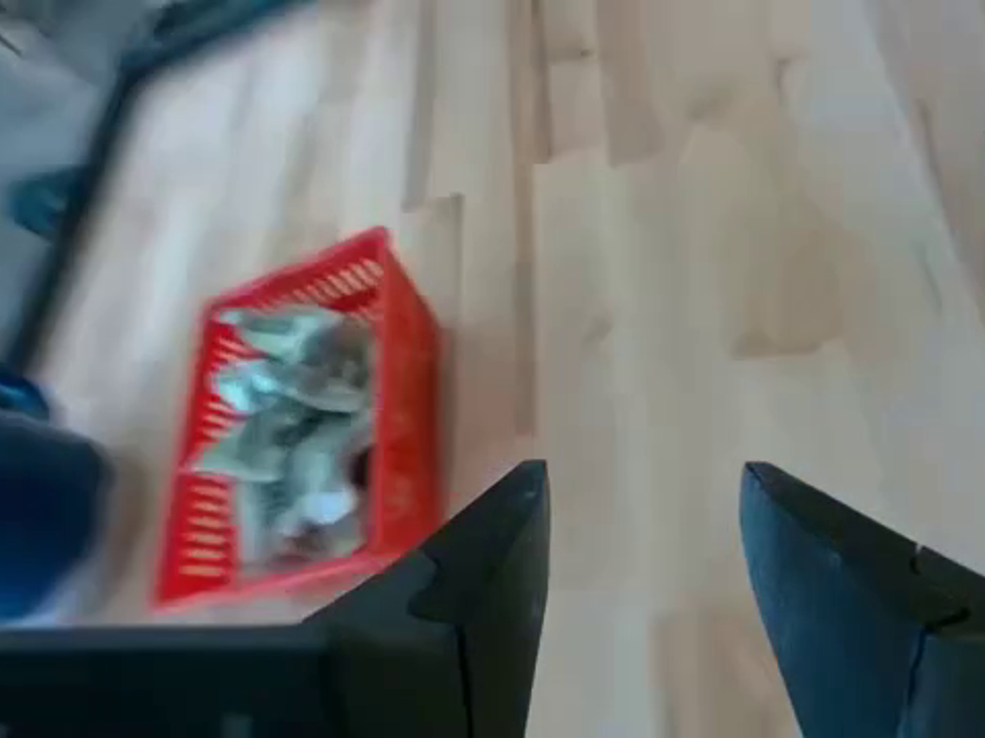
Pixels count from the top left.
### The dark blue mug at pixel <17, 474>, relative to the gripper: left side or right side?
left

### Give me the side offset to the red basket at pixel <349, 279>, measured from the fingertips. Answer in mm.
left: 124

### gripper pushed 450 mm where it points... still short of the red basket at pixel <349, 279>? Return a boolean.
False

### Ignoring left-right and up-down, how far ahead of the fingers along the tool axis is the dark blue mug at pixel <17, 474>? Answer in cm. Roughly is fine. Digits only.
18

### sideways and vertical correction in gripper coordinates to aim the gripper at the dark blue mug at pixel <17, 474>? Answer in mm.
left: 283 / down: 97

